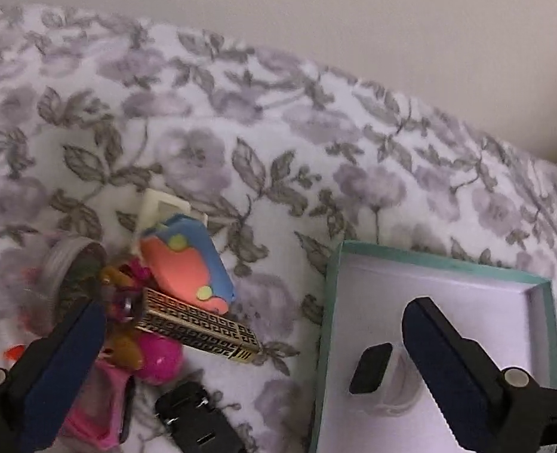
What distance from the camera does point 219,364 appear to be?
23.0 cm

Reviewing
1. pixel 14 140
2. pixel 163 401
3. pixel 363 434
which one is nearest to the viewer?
pixel 163 401

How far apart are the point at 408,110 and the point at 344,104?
8.5 centimetres

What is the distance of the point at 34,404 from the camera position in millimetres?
62

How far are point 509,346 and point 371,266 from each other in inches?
6.38

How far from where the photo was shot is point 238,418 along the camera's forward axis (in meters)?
0.21

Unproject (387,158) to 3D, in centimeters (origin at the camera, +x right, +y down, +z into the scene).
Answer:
(10.8, -6.5, 34.8)

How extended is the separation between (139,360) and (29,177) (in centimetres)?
19.0

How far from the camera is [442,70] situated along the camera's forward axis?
0.38 metres

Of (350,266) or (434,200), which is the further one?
(434,200)

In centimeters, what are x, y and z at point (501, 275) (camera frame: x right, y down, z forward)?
(20.1, 4.7, 28.5)

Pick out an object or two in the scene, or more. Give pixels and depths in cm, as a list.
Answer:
- pink ball (161, 358): 19.4 cm
- round bead tin (71, 271): 18.5 cm
- teal-rimmed white tray (439, 262): 27.5 cm
- gold patterned box (197, 325): 20.2 cm
- orange-and-blue toy (188, 265): 21.4 cm
- black clip (206, 435): 18.4 cm

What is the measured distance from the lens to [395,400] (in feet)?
0.69

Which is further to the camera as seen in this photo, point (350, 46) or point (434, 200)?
point (350, 46)

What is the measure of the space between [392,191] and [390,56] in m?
0.17

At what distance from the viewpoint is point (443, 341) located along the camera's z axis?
90 mm

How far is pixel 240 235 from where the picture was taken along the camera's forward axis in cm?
27.7

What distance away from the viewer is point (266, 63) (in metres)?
0.38
